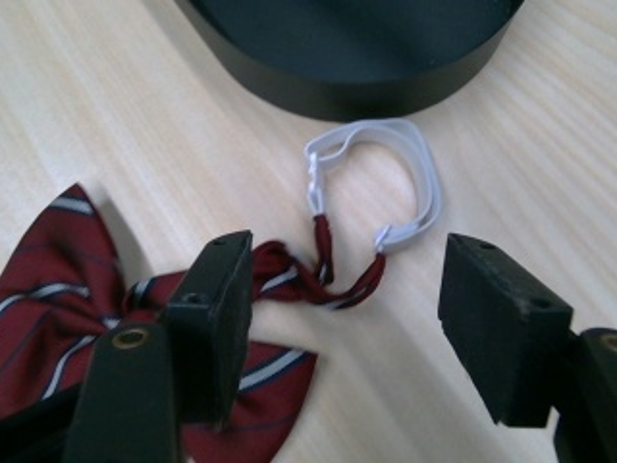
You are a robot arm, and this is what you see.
Q1. Between the spot at pixel 552,49 and the spot at pixel 411,66, how far is it?
[1] 66mm
[2] 110mm
A1. [1]

Q2. Between the spot at pixel 93,290 and the spot at pixel 276,338, how far is it?
[1] 430mm
[2] 130mm
[3] 72mm
[4] 237mm
A2. [3]

Q3. Between the spot at pixel 434,137 and the spot at pixel 519,195, how far is it?
[1] 84mm
[2] 43mm
A3. [2]

Q4. Say the depth of the spot at pixel 93,290.
[1] 295mm
[2] 157mm
A4. [2]

